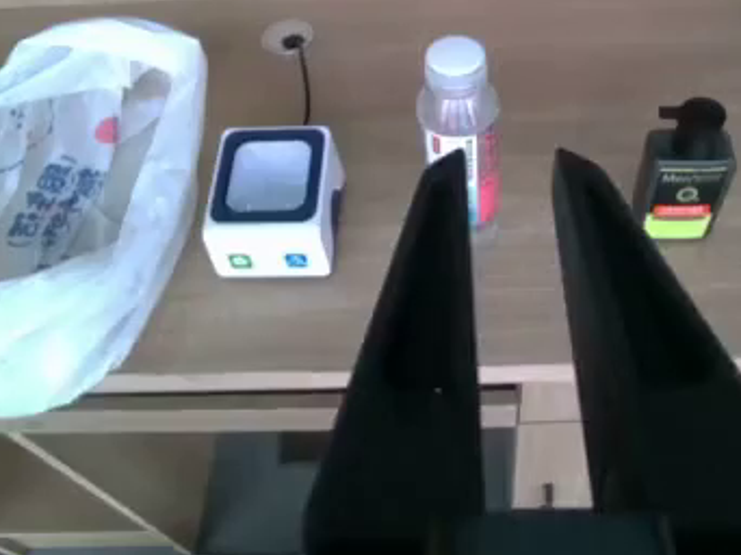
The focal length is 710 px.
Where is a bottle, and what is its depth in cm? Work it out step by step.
Position in the image: (458, 100)
Endpoints: (426, 137), (495, 135)
Apparent size = √((495 − 426)² + (137 − 135)²) = 69 px
True size ≈ 4.7 cm
Depth = focal length × true size / apparent size = 710 × 4.7 / 69 = 48.4 cm
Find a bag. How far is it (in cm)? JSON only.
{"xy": [44, 230], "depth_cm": 61.2}
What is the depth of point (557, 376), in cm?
53.7
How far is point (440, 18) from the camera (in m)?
0.79
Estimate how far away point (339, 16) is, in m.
0.80
